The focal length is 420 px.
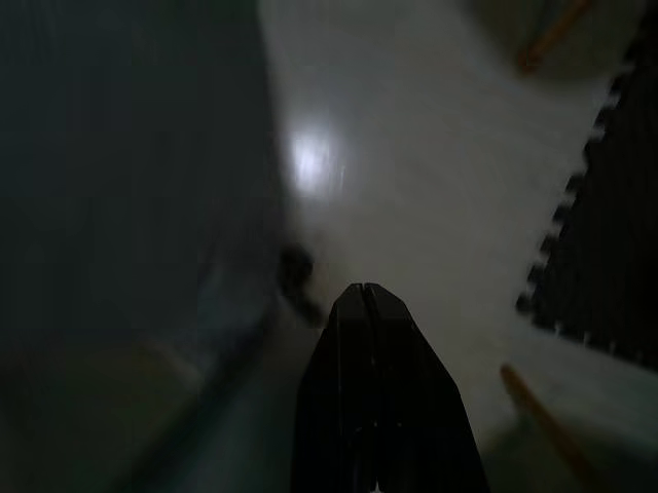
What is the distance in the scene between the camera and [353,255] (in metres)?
0.664

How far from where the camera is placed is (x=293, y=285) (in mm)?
651

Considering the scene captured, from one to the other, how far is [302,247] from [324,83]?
262 mm

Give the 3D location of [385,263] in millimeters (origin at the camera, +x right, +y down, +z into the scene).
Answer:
(88, 35, 670)

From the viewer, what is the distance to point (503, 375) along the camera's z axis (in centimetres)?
69.1

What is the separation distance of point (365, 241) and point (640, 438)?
24.85 inches

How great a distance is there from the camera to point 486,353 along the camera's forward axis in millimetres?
687

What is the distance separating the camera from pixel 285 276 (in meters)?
0.649

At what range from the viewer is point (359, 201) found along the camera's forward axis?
0.667 meters

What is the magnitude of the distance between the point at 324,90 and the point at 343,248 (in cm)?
25.2

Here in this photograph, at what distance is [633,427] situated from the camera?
76.0cm

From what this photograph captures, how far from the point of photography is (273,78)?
2.138 feet

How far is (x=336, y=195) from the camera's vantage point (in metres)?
0.665

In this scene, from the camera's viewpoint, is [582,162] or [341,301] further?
[582,162]

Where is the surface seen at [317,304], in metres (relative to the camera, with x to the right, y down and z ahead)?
(-0.020, 0.098, 0.657)

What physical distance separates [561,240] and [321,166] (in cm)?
41.4

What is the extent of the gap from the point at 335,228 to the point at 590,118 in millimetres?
479

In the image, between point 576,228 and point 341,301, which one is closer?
point 341,301

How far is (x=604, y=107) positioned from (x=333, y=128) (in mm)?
466

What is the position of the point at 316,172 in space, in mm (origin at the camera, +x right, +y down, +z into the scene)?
(-22, -111, 663)
